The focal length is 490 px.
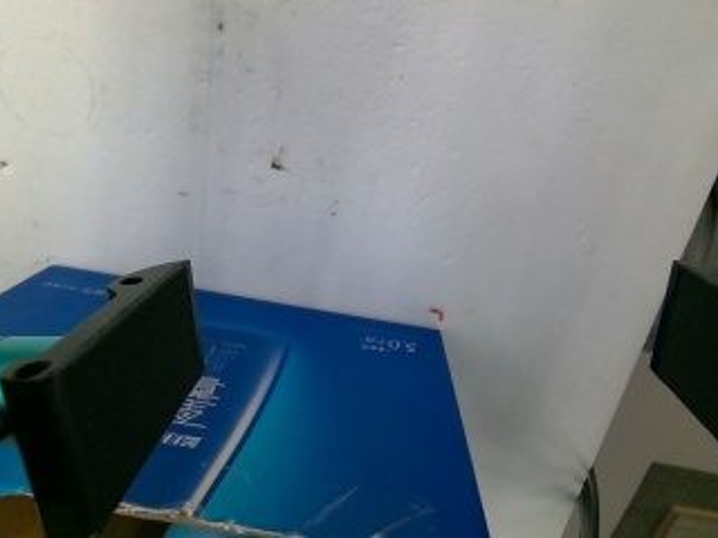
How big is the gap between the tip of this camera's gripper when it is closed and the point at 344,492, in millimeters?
102

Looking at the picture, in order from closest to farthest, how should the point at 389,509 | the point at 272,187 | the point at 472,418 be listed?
the point at 389,509 → the point at 272,187 → the point at 472,418

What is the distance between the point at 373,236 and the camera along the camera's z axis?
29.4 cm

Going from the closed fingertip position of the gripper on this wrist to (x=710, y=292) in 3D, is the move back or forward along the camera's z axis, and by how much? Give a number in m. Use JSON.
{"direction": "back", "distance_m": 0.032}

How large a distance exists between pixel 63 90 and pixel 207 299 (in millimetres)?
136

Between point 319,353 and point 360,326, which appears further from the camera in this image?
point 360,326

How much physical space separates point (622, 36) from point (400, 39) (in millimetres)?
118

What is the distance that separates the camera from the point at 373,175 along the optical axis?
0.920 feet

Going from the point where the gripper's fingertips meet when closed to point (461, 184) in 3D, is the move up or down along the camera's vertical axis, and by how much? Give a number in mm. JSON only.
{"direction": "up", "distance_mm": 56}

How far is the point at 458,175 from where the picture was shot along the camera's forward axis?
0.279 meters

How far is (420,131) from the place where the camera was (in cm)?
27.1

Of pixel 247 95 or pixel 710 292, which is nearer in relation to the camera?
pixel 710 292

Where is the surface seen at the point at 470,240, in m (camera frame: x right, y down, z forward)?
(0.068, -0.017, 0.293)

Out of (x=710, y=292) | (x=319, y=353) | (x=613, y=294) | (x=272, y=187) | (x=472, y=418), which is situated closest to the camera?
(x=710, y=292)

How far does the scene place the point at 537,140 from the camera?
270 mm

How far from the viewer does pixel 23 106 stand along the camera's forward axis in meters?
0.272

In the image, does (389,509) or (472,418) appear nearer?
(389,509)

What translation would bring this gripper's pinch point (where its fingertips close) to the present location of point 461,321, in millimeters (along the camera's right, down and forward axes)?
(51, 27, 201)

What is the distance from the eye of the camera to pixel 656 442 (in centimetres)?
112.9

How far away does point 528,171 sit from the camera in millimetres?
277

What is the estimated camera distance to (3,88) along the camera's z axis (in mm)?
269

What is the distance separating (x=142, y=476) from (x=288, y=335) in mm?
116

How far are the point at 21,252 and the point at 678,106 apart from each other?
1.288 ft

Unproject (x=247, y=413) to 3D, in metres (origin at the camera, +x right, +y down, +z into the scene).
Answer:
(-0.047, 0.062, 0.210)

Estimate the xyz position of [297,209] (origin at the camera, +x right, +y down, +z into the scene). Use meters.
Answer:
(-0.036, -0.035, 0.289)

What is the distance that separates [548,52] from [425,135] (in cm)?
7.8

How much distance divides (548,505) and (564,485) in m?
0.023
